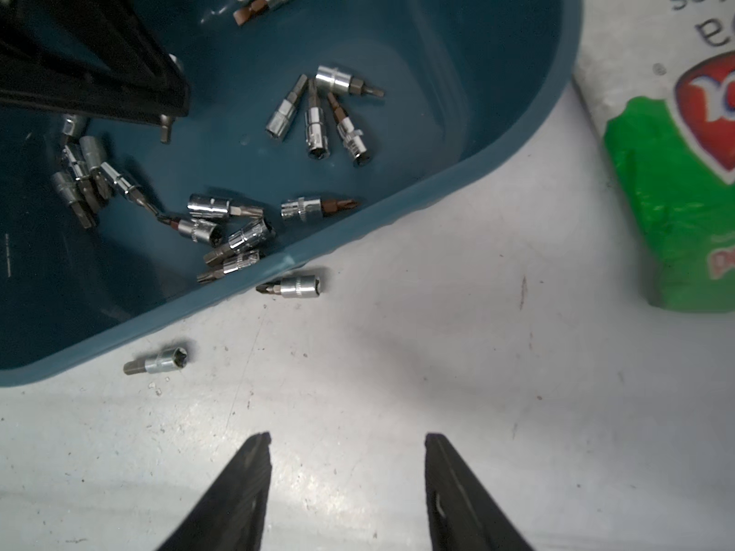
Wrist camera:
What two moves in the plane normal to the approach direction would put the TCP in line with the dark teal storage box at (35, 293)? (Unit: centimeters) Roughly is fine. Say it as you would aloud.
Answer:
Fifteen centimetres left, one centimetre up
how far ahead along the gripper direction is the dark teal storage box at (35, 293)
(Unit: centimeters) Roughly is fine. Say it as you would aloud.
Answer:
Seven centimetres
